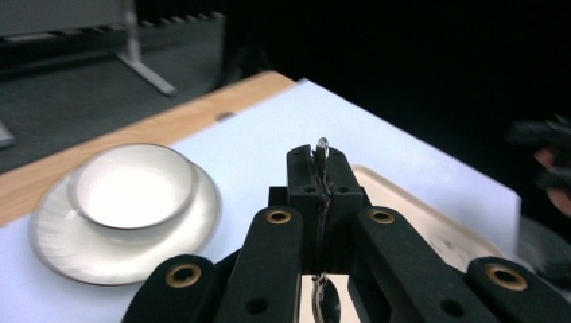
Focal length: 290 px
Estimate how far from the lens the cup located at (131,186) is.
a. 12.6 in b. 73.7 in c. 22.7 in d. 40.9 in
a. 12.6 in

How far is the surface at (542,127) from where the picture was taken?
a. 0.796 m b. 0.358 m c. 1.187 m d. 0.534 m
b. 0.358 m

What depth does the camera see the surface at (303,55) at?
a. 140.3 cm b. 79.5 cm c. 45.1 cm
a. 140.3 cm

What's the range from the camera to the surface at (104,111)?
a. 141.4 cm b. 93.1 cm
a. 141.4 cm

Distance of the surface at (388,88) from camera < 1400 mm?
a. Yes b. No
a. Yes

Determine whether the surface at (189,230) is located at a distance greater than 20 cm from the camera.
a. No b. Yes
b. Yes

